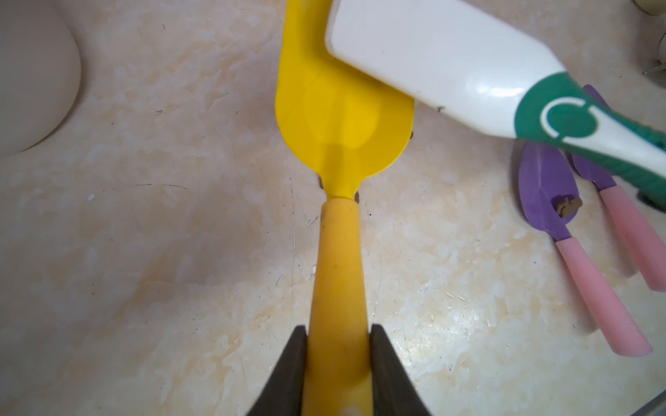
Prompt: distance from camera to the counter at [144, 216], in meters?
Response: 0.224 meters or so.

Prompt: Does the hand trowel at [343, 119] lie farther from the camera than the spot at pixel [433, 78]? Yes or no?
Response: yes

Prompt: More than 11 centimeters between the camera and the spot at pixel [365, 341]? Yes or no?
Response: no

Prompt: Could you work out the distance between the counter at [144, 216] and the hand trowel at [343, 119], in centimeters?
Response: The distance is about 22.2 centimeters.

